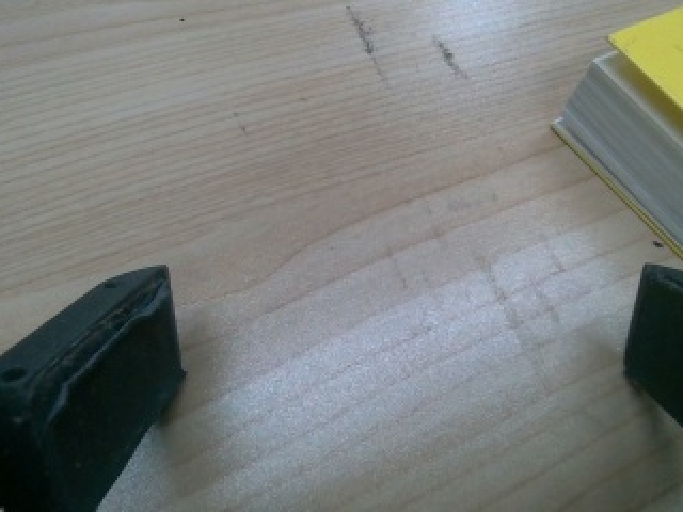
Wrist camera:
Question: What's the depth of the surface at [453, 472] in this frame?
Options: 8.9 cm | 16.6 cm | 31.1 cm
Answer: 8.9 cm

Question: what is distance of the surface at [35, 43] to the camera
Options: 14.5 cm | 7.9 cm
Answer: 14.5 cm

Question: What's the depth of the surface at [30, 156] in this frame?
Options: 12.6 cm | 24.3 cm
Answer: 12.6 cm

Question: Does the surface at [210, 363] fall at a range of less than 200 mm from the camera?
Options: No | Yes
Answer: Yes

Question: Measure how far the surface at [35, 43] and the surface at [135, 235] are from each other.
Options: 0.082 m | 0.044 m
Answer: 0.082 m

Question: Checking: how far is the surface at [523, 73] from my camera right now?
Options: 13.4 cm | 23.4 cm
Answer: 13.4 cm

